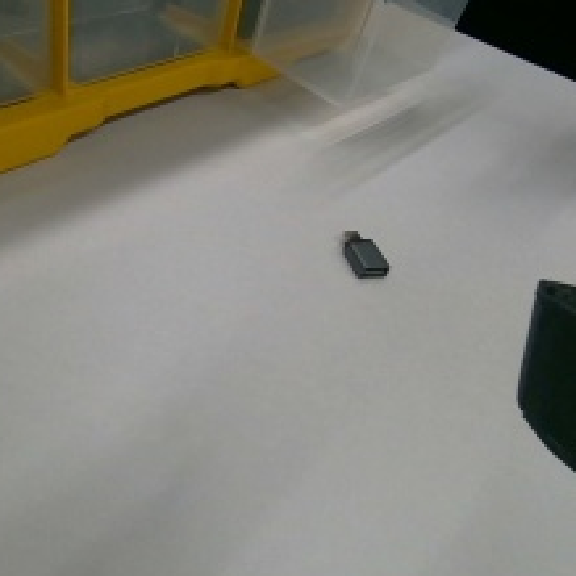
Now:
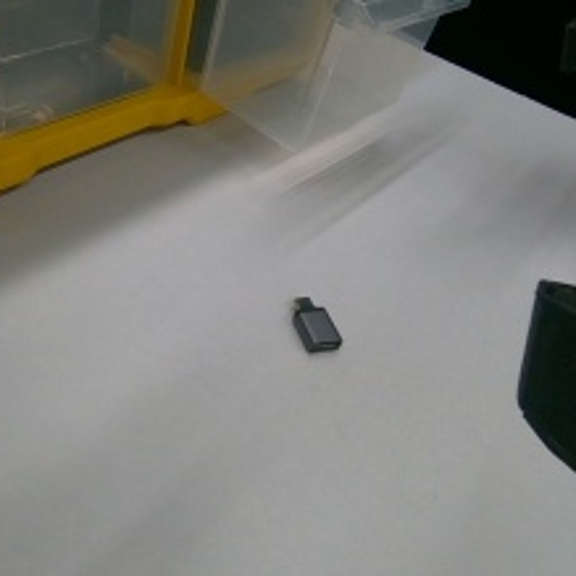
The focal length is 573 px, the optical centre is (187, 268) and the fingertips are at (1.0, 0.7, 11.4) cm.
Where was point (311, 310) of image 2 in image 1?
[360, 241]
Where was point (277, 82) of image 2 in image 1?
[320, 52]
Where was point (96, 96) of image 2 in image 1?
[155, 55]
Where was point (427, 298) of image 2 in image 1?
[465, 239]
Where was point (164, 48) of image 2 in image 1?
[217, 15]
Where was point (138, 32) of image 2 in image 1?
[191, 2]
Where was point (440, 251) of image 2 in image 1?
[476, 201]
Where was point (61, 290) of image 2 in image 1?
[130, 221]
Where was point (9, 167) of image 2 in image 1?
[82, 112]
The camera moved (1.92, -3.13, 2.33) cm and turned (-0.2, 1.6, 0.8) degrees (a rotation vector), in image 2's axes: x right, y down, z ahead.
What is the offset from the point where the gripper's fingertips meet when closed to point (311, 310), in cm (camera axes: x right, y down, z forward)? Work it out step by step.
Match in image 1: (360, 241)
Lens distortion: small
With the camera's turn undone = (360, 241) rotated by (0.2, -1.6, -0.8) degrees = (342, 237)
Shift in y = 237 - 310 = -73 px
Pixels from centre = 237 - 268 = -31 px
Depth = (focal length * move down - pixels from centre * move ahead) / shift = (573 * (-3.13) - (-31) * 2.33) / (-73) = (-1793.49 - (-72.23)) / (-73) = -1721.26 / (-73) = 23.6 cm
Right of the camera = (x - centre x) * depth / focal length = (311 - 187) * 23.6 / 573 = 5.1 cm
Down from the camera = (y - centre y) * depth / focal length = (310 - 268) * 23.6 / 573 = 1.7 cm
Offset = (right, down, depth) - fingertips = (5.1, 1.7, 23.6) - (1.0, 0.7, 11.4) = (4.1, 1.0, 12.2) cm
Between the fingers? no
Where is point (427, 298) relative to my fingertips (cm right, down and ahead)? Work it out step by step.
Match in image 1: (465, 239)
Lens distortion: small
With the camera's turn undone = (465, 239) rotated by (0.2, -1.6, -0.8) degrees = (445, 234)
Shift in y = 234 - 298 = -64 px
Pixels from centre = 234 - 268 = -34 px
Depth = (focal length * move down - pixels from centre * move ahead) / shift = (573 * (-3.13) - (-34) * 2.33) / (-64) = (-1793.49 - (-79.22)) / (-64) = -1714.27 / (-64) = 26.8 cm
Right of the camera = (x - centre x) * depth / focal length = (427 - 187) * 26.8 / 573 = 11.2 cm
Down from the camera = (y - centre y) * depth / focal length = (298 - 268) * 26.8 / 573 = 1.4 cm
Offset = (right, down, depth) - fingertips = (11.2, 1.4, 26.8) - (1.0, 0.7, 11.4) = (10.2, 0.7, 15.4) cm
Between the fingers? no
